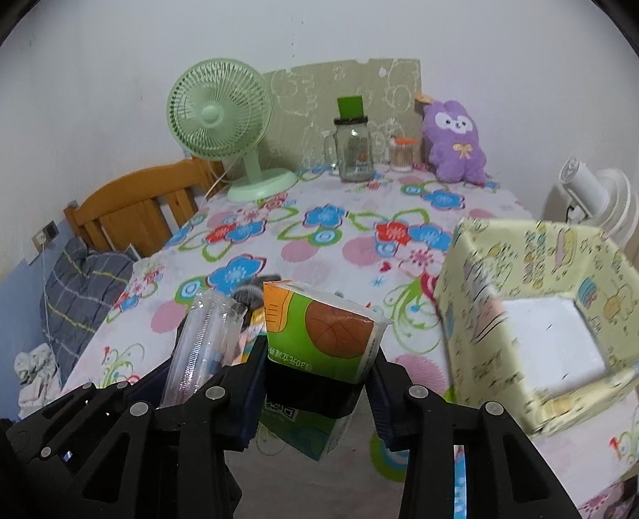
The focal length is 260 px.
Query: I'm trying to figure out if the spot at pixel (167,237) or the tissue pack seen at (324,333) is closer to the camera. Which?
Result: tissue pack seen at (324,333)
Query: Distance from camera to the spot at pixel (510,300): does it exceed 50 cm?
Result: no
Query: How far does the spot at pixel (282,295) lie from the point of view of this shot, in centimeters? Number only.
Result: 10.1
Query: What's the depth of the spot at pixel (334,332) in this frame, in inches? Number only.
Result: 3.6
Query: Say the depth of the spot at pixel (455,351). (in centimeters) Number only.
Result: 16.8
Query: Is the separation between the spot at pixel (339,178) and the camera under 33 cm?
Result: no
